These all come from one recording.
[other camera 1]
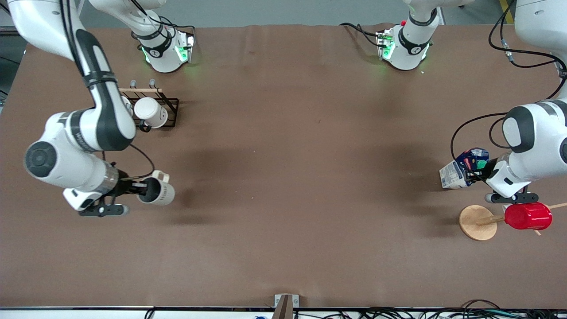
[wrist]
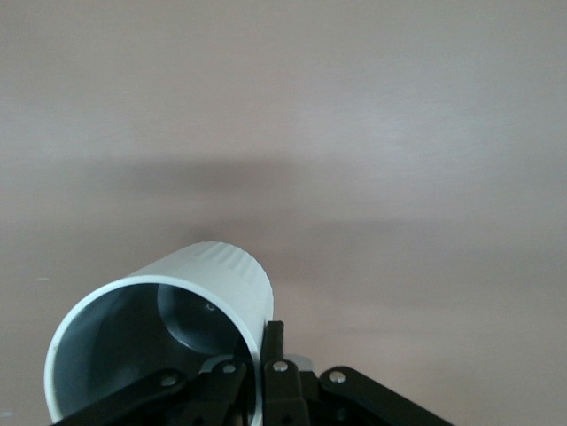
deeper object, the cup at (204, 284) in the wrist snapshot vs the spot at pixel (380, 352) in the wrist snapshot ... The spot at pixel (380, 352) in the wrist snapshot
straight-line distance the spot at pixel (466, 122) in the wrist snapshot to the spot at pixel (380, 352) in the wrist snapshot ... 0.225 meters
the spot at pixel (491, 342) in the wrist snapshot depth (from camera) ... 0.320 meters
